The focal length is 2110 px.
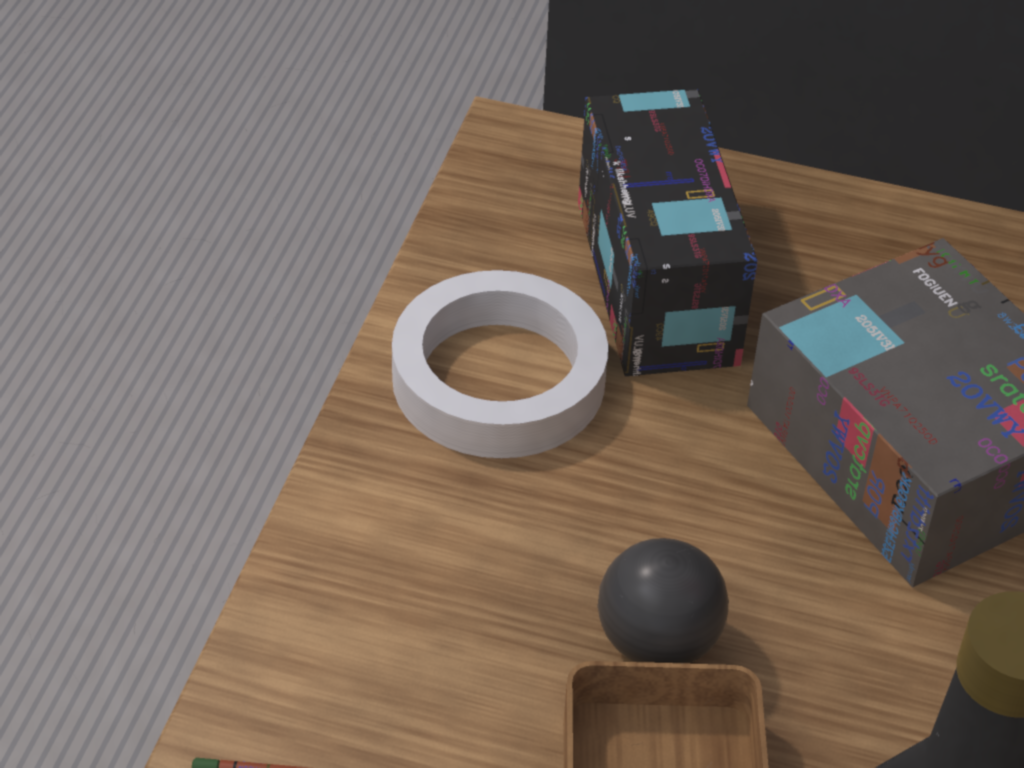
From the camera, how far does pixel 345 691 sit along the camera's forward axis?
2.999ft

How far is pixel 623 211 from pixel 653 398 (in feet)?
0.307

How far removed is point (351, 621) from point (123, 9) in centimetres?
171.5

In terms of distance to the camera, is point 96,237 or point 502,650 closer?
point 502,650

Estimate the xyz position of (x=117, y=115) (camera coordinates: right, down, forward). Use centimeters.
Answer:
(-44.5, -30.3, 238.0)

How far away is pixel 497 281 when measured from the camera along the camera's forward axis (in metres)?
1.060

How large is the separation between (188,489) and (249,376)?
0.157m

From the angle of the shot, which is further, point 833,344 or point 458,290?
point 458,290

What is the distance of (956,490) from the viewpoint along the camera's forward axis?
0.922m

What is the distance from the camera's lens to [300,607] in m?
0.945

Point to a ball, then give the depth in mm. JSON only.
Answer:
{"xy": [663, 602], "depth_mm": 889}

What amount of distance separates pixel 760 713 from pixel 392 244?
141.9cm

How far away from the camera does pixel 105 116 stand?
93.63 inches

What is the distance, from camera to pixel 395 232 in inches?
88.99

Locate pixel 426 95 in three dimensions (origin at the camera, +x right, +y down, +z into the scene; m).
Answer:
(-0.098, -0.331, 2.423)

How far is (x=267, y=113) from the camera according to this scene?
2391 millimetres

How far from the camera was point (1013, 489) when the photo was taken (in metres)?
0.952
